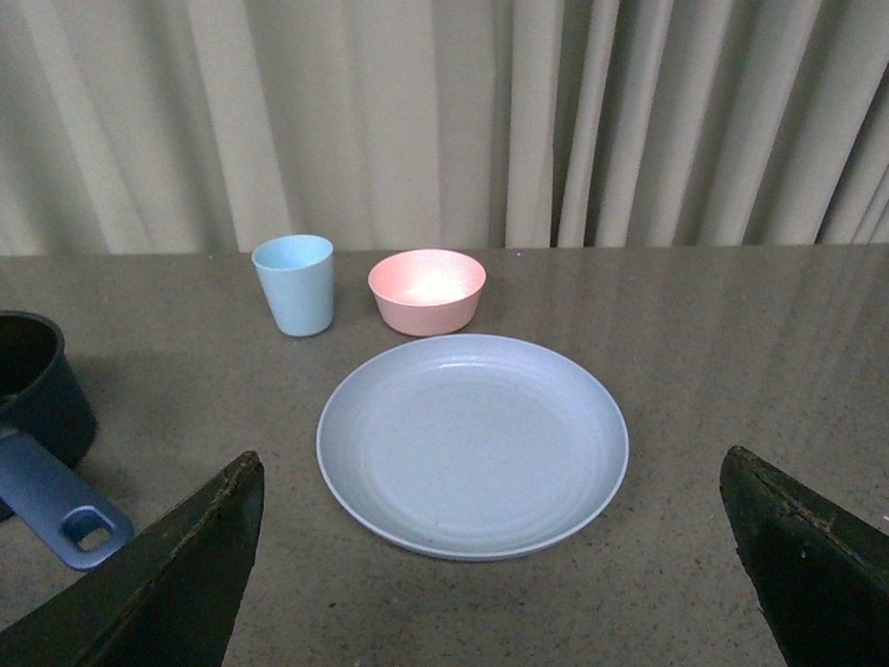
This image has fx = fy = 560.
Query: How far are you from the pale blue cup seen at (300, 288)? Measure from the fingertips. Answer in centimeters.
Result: Roughly 44.2 centimeters.
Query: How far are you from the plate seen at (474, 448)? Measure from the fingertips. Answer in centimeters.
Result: Roughly 31.5 centimeters.
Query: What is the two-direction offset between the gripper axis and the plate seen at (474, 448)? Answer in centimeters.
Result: 1.3 centimeters right, 20.5 centimeters down.
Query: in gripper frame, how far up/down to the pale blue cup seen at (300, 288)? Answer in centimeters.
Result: 14.6 centimeters down.
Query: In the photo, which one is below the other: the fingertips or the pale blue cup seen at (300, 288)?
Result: The fingertips.
